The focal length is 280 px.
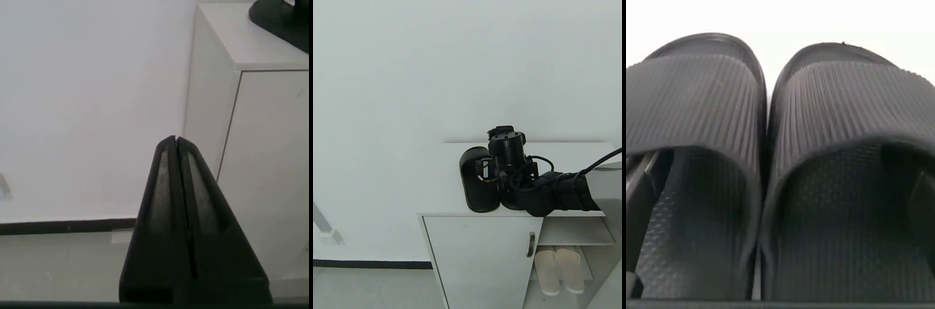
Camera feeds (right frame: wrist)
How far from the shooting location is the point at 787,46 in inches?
8.85

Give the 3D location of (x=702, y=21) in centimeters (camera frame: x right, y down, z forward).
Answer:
(-6.7, -11.3, 23.3)

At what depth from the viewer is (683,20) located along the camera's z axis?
23.2 centimetres

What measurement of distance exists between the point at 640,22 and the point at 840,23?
167mm

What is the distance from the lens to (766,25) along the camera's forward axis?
9.18 inches

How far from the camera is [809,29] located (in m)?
0.234

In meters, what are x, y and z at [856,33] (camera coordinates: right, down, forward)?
(0.062, -0.100, 0.237)

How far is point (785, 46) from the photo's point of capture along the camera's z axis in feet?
0.737

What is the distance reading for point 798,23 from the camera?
23.4cm

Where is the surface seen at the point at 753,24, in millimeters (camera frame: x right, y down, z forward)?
(-23, -109, 234)

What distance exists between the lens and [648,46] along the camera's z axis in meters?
0.219

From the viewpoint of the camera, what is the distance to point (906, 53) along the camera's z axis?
0.749 feet

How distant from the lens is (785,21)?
0.234 m
